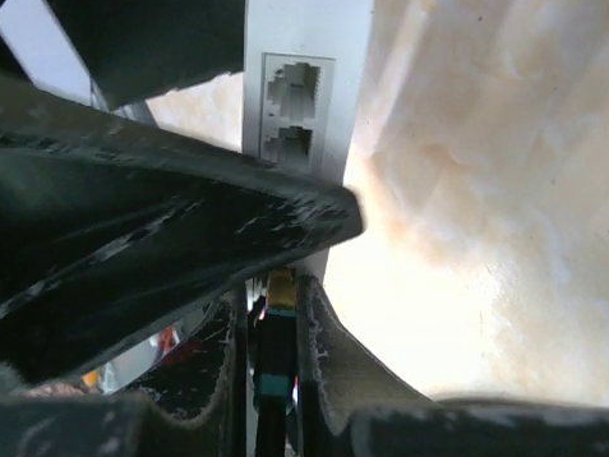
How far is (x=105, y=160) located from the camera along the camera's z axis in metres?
0.095

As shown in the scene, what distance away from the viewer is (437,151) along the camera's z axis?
7.03 inches

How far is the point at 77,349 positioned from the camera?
11.9 centimetres

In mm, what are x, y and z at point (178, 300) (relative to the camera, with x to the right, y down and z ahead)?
(-28, 16, 121)

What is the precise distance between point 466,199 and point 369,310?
7.5 cm

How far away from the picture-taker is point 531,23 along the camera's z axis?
141 millimetres

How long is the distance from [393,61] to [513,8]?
5.1 cm

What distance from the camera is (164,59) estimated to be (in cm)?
18.6

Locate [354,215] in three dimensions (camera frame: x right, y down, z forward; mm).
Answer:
(10, -3, 118)

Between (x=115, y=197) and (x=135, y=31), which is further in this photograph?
(x=135, y=31)

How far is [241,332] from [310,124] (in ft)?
0.138

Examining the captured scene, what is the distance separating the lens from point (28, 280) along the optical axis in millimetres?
111

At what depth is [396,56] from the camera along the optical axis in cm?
18.7

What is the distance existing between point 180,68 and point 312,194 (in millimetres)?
101

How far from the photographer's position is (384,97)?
196 millimetres

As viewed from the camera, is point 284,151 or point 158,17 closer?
point 284,151

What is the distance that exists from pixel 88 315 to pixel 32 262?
0.018 metres

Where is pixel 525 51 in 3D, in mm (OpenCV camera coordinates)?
(58, -47, 144)

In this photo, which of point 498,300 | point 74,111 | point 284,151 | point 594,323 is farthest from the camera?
point 498,300

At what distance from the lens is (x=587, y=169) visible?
135 millimetres

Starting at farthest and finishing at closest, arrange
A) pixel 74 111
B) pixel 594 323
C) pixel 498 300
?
pixel 498 300, pixel 594 323, pixel 74 111

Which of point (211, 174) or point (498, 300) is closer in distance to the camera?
point (211, 174)

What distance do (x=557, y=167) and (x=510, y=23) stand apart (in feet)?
0.133
